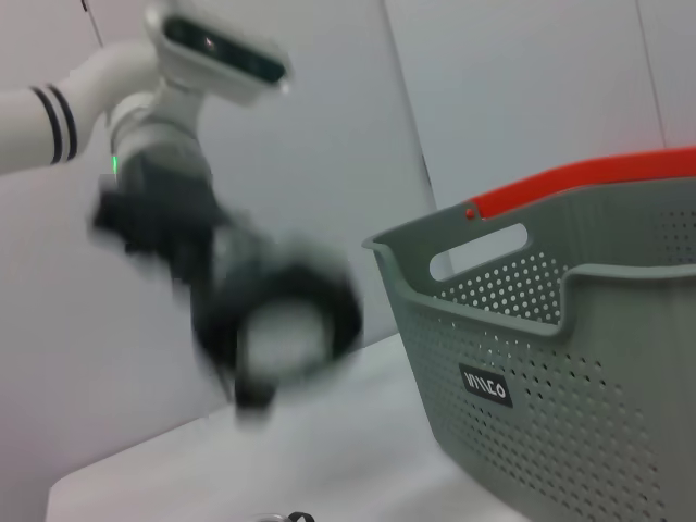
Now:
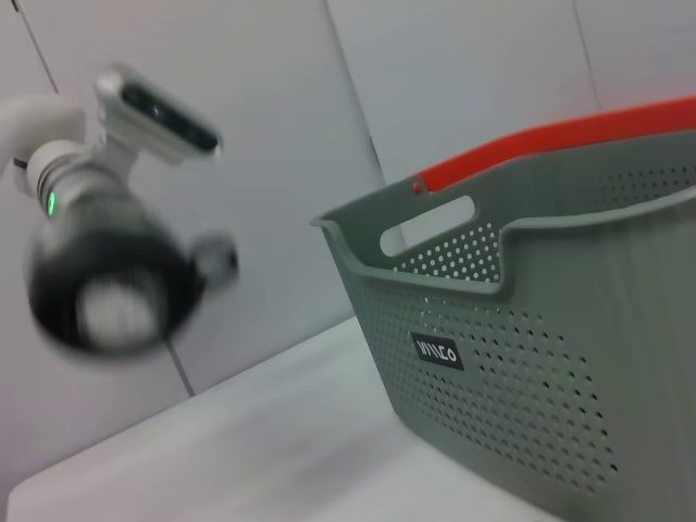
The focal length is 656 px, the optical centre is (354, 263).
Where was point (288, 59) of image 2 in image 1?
[347, 76]
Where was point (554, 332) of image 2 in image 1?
[612, 380]
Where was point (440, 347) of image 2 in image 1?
[489, 382]
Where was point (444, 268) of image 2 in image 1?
[492, 295]
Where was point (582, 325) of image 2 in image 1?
[642, 377]
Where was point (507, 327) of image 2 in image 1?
[562, 370]
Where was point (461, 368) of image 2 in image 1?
[510, 405]
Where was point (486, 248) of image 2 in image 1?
[537, 277]
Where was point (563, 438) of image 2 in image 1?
[613, 487]
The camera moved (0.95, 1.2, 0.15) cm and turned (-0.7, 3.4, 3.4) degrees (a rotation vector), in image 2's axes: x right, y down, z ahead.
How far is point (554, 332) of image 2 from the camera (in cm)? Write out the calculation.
Match in image 1: (612, 380)
Lens distortion: small
With the camera's turn undone = (612, 380) rotated by (0.7, -3.4, -3.4) degrees = (574, 355)
Parallax in y = 355 - 332 = 23 px
Pixels from centre = 355 - 263 = 92 px
Depth = (focal length · move down - pixels from centre · move ahead) / parallax = (656 · 1.2 - 92 · 0.15) / 23 = (787.2 - 13.8) / 23 = 773.4 / 23 = 33.6 cm
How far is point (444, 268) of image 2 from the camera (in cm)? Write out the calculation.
Match in image 1: (492, 295)
Lens distortion: small
With the camera's turn undone = (492, 295) rotated by (0.7, -3.4, -3.4) degrees = (453, 280)
Parallax in y = 280 - 268 = 12 px
Pixels from centre = 280 - 263 = 17 px
Depth = (focal length · move down - pixels from centre · move ahead) / parallax = (656 · 1.2 - 17 · 0.15) / 12 = (787.2 - 2.55) / 12 = 784.65 / 12 = 65.4 cm
